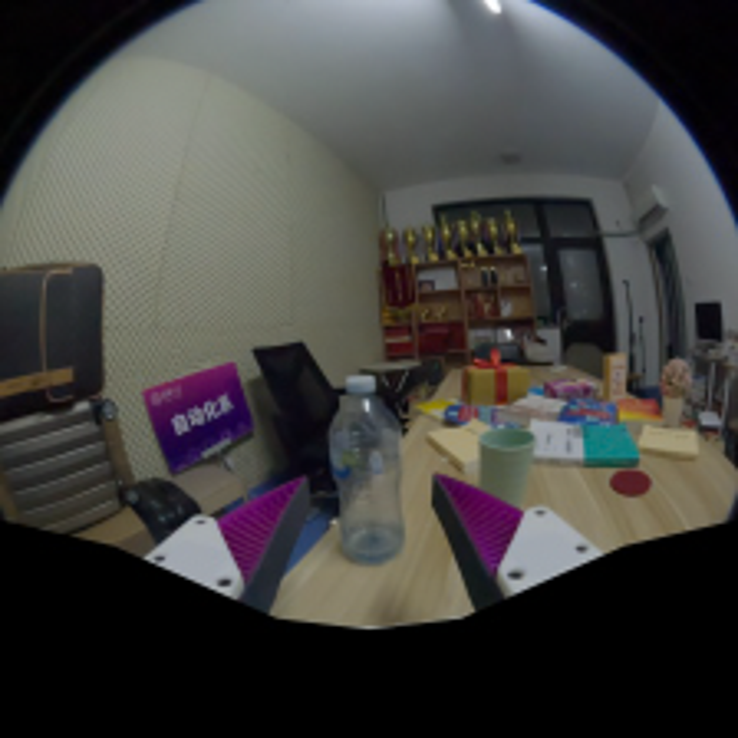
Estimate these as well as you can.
**Question:** I'd like to know which is nearer the camera: the spot at <222, 387> or the spot at <535, 304>.
**Answer:** spot at <222, 387>

**Question:** I'd like to know which is nearer the camera: the spot at <545, 466> or the spot at <469, 202>.
**Answer:** spot at <545, 466>

**Question:** I'd like to know which is nearer the camera: the spot at <205, 436> or the spot at <479, 291>.
**Answer:** spot at <205, 436>

**Question:** What distance is there between the spot at <545, 466> and the spot at <446, 166>? Give it in metres. Digits only.
**Answer:** 3.64

**Question:** How far into the scene is the spot at <446, 166>, counting from the camera? Give it in metres. Digits only.
**Answer:** 2.83

**Question:** What's the as-the-crow-flies distance from the spot at <222, 387> to the spot at <535, 304>? Give it in metres. Digits only.
**Answer:** 3.18

**Question:** Say how far the spot at <469, 202> is from the spot at <205, 436>. Give it in metres. Digits only.
**Answer:** 3.78

